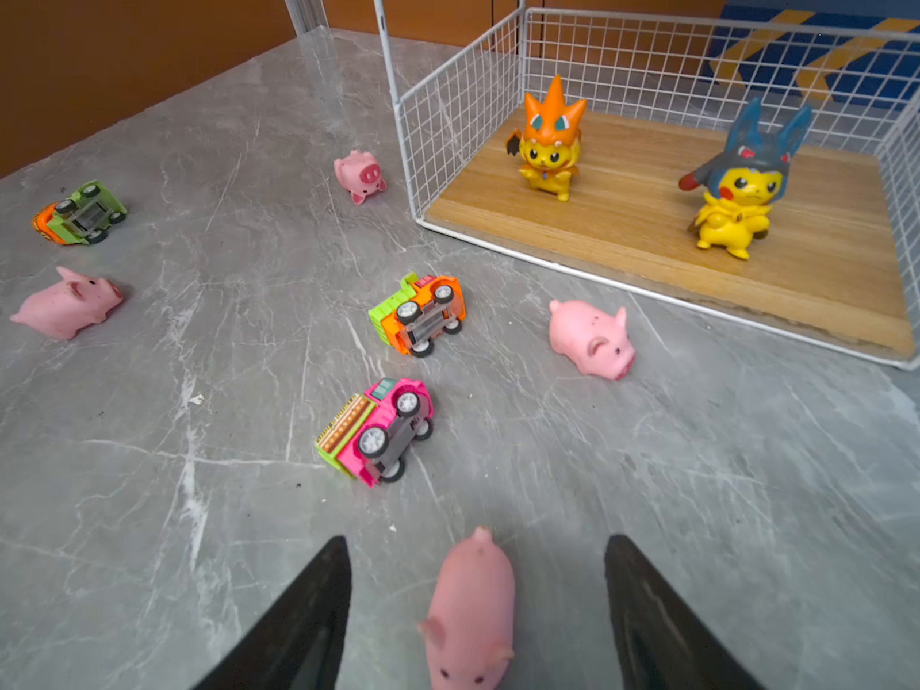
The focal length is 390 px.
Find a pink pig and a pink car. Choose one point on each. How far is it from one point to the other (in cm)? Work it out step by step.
Pink pig: at (465, 631), depth ≈ 12.8 cm
Pink car: at (384, 418), depth ≈ 17.3 cm
Offset in the image plane ≈ 6.8 cm
Depth offset = 17.3 − 12.8 = 4.5 cm
Total distance = √(offset in the image plane² + depth offset²) = √(6.8² + 4.5²) = 8.2 cm
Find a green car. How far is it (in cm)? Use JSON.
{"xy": [74, 221], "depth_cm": 29.7}
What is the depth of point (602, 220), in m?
0.268
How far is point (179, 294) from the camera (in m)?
0.270
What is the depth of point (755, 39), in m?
0.408
